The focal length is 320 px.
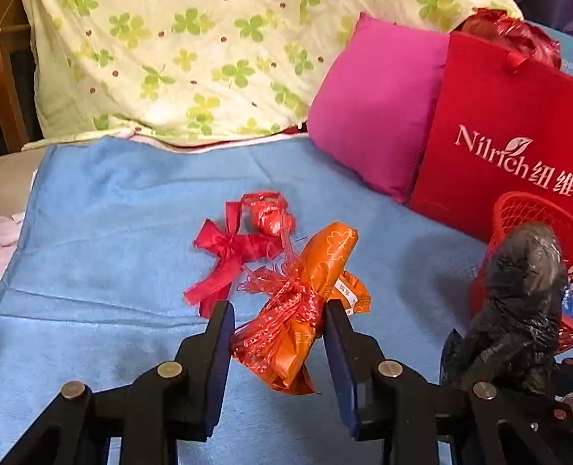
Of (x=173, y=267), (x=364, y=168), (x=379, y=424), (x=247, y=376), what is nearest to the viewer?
(x=379, y=424)

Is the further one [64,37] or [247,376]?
[64,37]

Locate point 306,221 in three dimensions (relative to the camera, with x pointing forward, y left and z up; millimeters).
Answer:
(522, -33, 17)

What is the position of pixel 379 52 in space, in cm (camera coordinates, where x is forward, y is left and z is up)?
(58.2, -19.8, 37.5)

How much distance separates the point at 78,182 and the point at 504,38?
885mm

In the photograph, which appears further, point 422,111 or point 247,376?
point 422,111

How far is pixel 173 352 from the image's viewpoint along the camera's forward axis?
0.340 metres

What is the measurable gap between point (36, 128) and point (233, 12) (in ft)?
2.485

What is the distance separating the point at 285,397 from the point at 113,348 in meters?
0.210

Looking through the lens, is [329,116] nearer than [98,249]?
No

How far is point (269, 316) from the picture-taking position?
0.369 ft

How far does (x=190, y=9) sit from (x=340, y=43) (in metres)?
0.469

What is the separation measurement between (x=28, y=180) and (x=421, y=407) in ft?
2.693

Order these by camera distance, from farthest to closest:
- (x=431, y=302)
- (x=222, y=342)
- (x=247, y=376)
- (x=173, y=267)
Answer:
1. (x=173, y=267)
2. (x=431, y=302)
3. (x=247, y=376)
4. (x=222, y=342)

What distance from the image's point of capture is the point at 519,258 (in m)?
0.117

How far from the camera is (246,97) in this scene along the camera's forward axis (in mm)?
888

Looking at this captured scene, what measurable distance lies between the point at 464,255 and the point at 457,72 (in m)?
0.286

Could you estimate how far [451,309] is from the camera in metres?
0.383

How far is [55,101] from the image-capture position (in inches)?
31.06

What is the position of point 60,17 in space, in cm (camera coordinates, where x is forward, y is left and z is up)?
(59.8, 64.7, 62.2)

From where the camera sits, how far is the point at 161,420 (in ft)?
0.200

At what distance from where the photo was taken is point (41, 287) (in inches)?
15.32

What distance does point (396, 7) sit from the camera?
61.7 centimetres
